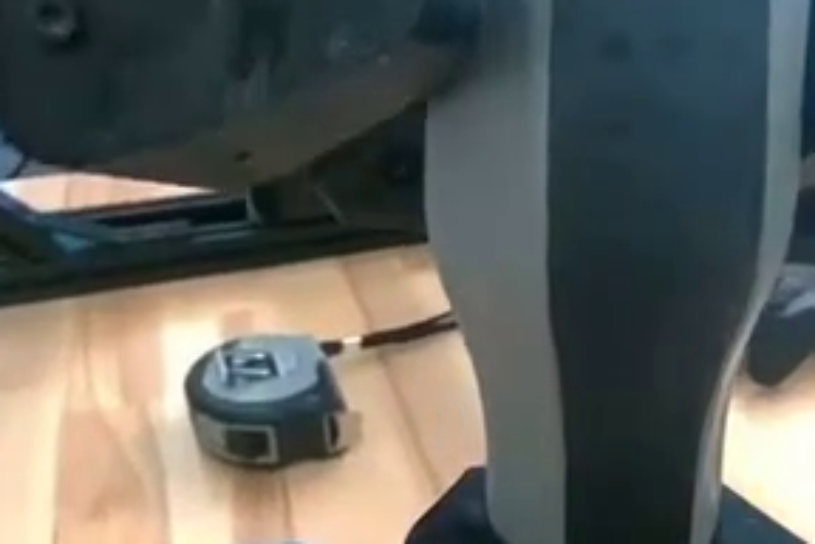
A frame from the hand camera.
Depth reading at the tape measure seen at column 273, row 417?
~358 mm.
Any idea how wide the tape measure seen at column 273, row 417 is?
~58 mm.
